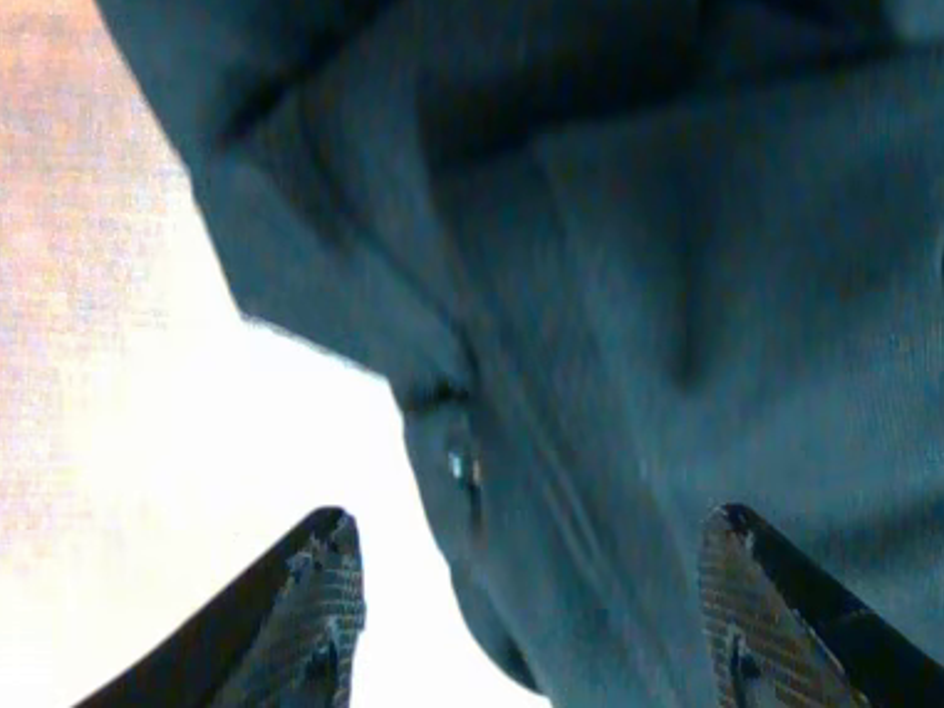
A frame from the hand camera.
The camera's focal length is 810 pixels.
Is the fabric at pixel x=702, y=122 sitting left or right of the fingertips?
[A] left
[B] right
B
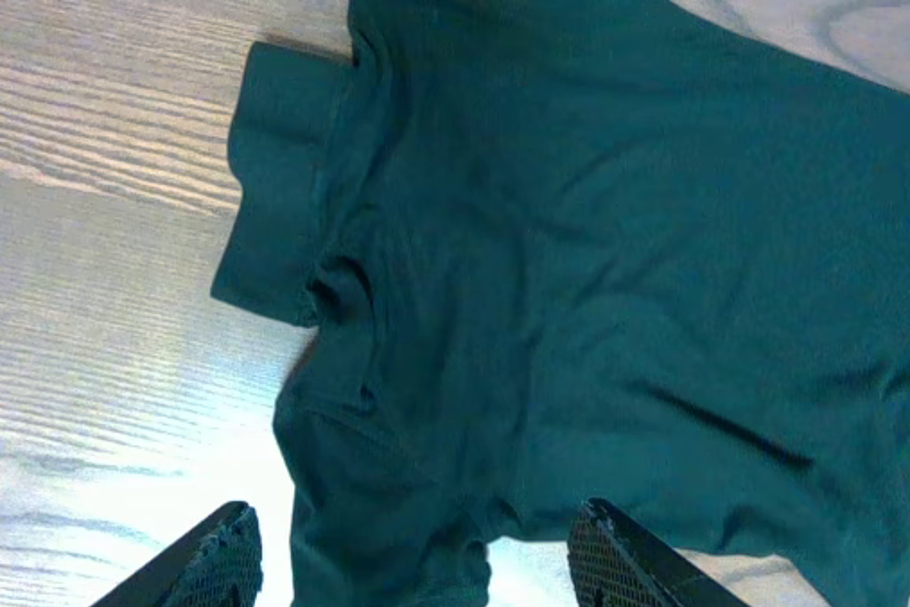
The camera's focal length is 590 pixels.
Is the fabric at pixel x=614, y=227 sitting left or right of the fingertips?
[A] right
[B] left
A
